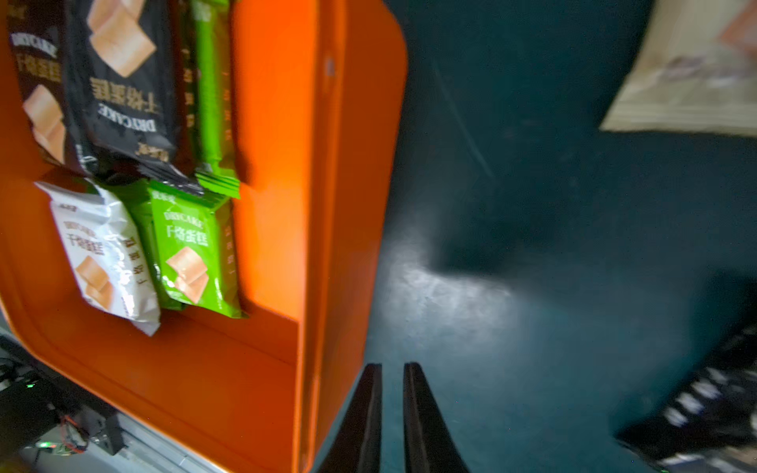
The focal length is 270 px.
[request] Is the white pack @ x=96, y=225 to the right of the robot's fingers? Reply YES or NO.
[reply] NO
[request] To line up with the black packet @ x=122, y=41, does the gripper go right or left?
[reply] left
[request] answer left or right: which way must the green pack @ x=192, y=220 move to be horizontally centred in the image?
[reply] right
